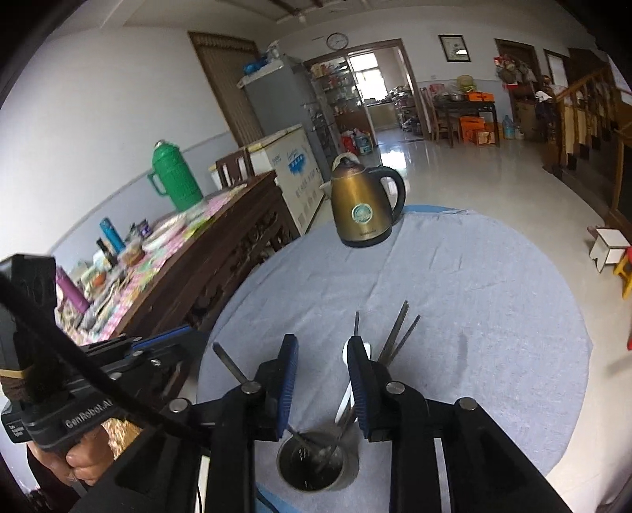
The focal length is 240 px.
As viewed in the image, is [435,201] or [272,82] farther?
[272,82]

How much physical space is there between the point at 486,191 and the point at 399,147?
222.4 centimetres

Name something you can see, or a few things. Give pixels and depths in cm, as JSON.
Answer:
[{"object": "metal holder", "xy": [316, 464], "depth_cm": 23.1}, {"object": "chopsticks", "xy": [394, 330], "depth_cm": 42.0}]

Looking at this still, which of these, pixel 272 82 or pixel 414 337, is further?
pixel 272 82

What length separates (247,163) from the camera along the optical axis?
4.112 ft

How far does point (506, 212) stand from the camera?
1452mm

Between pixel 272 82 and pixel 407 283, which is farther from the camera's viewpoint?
pixel 272 82

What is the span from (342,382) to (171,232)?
676mm

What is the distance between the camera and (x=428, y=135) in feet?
11.359

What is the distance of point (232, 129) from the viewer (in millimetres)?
2103

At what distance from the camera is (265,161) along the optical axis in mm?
1581

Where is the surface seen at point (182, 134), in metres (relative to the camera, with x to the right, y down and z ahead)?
(-1.137, -1.196, 1.518)

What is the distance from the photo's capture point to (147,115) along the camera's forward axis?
1.163 meters

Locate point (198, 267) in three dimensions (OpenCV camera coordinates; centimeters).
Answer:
(-31.9, -2.9, 58.1)

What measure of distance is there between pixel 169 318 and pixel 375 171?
62.4 centimetres

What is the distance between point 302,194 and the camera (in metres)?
2.106

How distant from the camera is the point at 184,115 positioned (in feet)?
4.928

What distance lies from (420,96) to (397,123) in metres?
0.969
